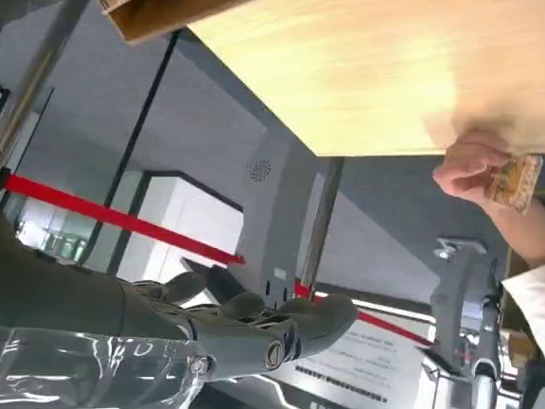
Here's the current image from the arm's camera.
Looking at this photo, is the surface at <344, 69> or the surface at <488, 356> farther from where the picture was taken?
Of the two, the surface at <344, 69> and the surface at <488, 356>, the farther is the surface at <488, 356>.

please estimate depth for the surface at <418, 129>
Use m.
Measured from the camera, the surface at <418, 129> is 0.499 meters away.

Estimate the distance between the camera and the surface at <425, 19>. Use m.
The camera is separated from the surface at <425, 19> by 0.336 meters.

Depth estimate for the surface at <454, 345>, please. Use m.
The depth of the surface at <454, 345> is 2.827 meters.

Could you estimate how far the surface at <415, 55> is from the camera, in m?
The surface at <415, 55> is at a depth of 0.378 meters.

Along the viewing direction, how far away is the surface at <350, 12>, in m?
The z-distance from the camera to the surface at <350, 12> is 0.346 meters.

